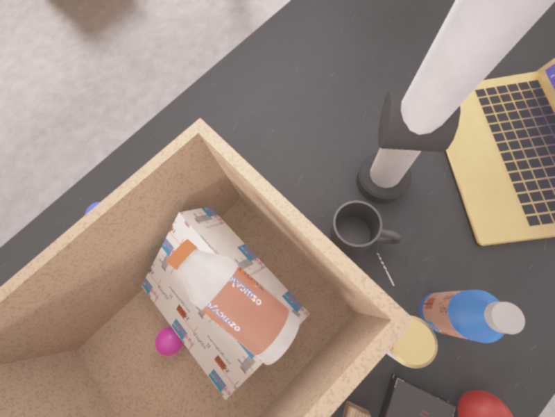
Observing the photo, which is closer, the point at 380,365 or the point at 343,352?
the point at 343,352

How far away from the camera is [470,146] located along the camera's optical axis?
50.4 centimetres

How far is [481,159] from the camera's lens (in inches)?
19.49

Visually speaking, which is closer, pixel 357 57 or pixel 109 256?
pixel 109 256

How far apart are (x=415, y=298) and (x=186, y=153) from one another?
1.304 feet

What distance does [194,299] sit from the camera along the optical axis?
27.3cm

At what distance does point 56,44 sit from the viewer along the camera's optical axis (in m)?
1.73

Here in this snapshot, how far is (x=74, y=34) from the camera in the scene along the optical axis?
1741mm

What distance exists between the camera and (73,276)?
34.6 cm

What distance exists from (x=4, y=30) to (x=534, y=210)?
277.0 cm

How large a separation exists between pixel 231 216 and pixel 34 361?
1.133 feet

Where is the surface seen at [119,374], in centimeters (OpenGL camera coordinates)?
(-25.3, -26.5, -46.2)

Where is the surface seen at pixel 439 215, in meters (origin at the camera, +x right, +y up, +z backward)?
(0.273, -0.011, -0.486)

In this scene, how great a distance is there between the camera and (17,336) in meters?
0.35

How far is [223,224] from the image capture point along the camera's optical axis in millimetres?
418

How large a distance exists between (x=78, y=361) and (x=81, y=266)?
0.760 ft

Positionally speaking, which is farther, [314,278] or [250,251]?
[314,278]

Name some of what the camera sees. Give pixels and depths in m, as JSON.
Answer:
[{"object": "laptop", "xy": [507, 158], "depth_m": 0.490}, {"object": "bottle", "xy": [236, 301], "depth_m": 0.269}, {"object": "ball", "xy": [168, 342], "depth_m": 0.429}]
